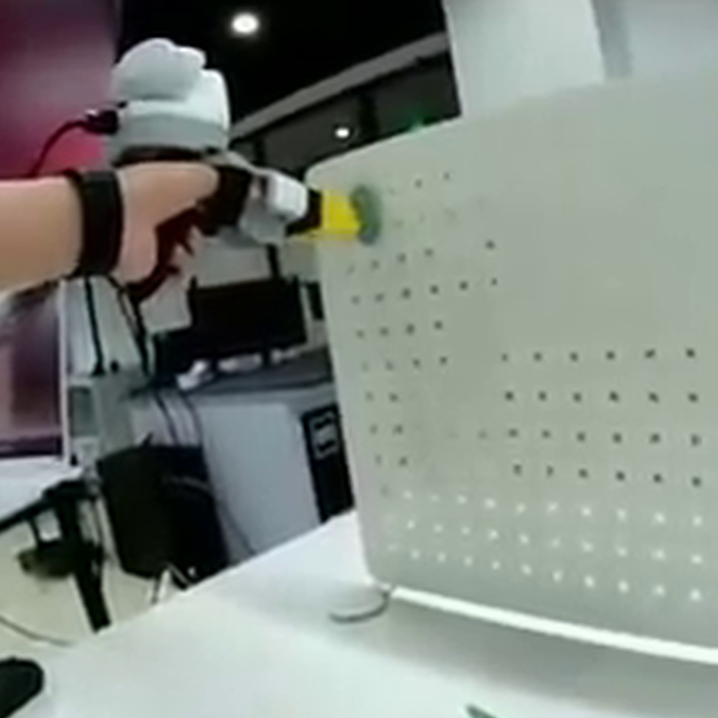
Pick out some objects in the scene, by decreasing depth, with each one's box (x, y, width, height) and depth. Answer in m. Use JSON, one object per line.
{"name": "black computer monitor", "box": [187, 278, 120, 83], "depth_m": 3.127}
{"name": "black wristband", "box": [66, 168, 57, 110], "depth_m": 0.299}

